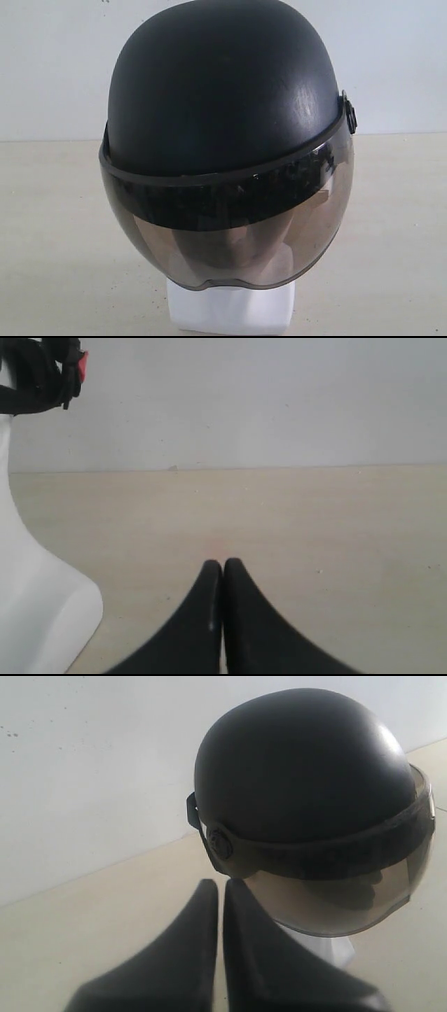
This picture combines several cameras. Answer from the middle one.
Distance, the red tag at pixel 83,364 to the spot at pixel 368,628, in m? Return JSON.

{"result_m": 0.361}

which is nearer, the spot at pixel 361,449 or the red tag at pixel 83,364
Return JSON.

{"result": "red tag at pixel 83,364"}

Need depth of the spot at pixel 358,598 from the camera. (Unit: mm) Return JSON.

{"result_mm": 387}

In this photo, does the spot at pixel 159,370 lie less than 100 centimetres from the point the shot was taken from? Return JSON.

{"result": true}

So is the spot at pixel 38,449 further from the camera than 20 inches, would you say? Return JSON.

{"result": true}

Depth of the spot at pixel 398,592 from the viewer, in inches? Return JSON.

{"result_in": 15.4}

